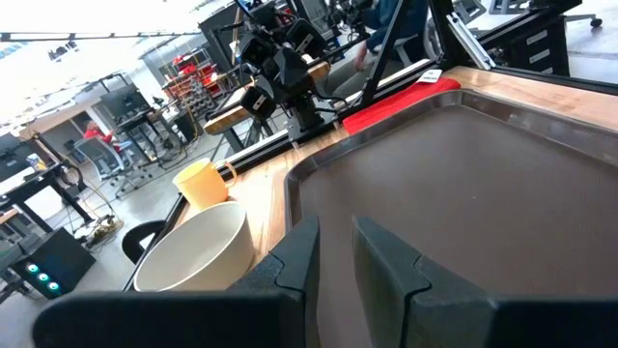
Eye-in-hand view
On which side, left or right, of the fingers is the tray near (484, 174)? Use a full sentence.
The lateral correction needed for the tray near (484, 174) is to the right.
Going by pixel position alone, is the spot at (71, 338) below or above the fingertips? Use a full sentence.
The spot at (71, 338) appears below the fingertips in the photo.
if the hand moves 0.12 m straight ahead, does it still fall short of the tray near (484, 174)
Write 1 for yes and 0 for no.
1
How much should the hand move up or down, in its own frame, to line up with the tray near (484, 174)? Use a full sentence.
The up/down move of the end effector in its own frame that lines it up with the tray near (484, 174) is 0.067 m down.
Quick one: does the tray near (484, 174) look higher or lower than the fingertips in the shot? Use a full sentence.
The tray near (484, 174) is higher in the shot.
